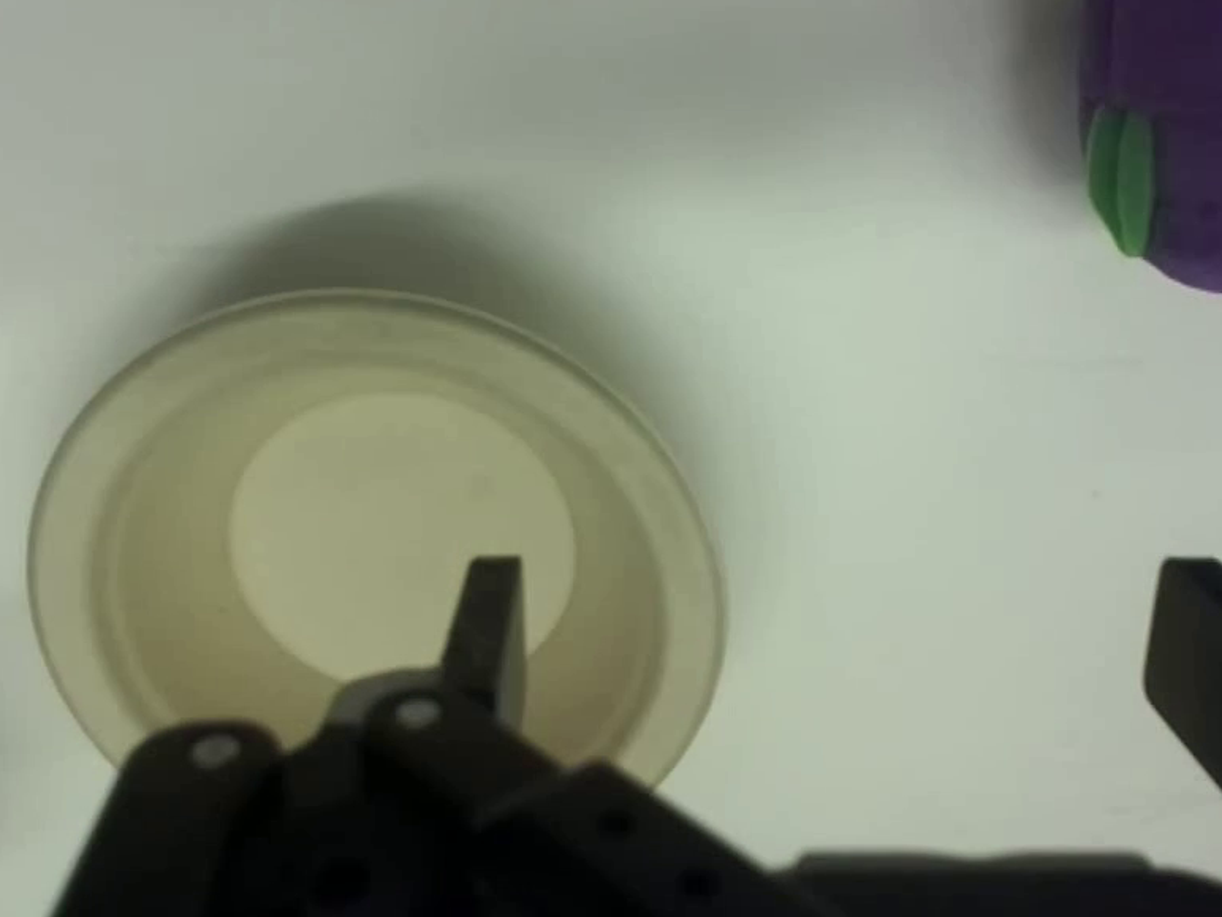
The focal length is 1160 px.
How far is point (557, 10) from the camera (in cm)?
24.4
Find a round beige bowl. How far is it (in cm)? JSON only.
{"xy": [349, 437], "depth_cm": 28.5}
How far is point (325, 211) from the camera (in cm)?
26.3
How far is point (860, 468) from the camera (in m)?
0.290
